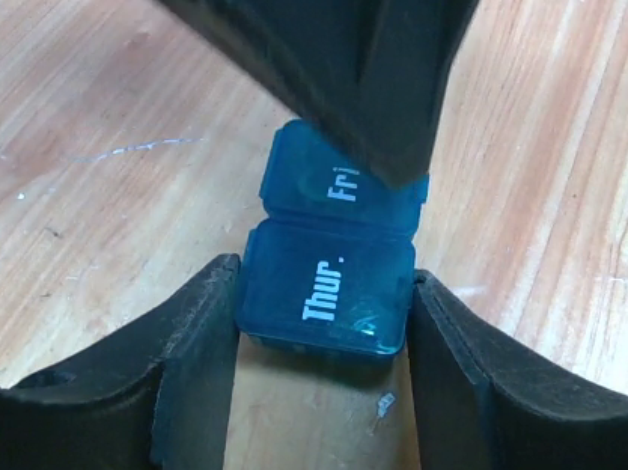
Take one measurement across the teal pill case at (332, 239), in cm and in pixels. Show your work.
True size ≈ 3.8 cm
Edges: (258, 225), (415, 256)
Size in the image = sqrt((415 - 258)^2 + (256 - 225)^2) = 160 px
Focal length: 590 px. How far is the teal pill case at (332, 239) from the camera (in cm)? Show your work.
Depth = focal length * true size / size in the image = 590 * 3.8 / 160 = 14.0 cm
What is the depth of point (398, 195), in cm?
14.2
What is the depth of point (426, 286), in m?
0.13
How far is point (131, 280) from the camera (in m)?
0.16
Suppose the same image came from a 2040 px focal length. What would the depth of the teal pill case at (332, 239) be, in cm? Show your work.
Depth = focal length * true size / size in the image = 2040 * 3.8 / 160 = 48.5 cm
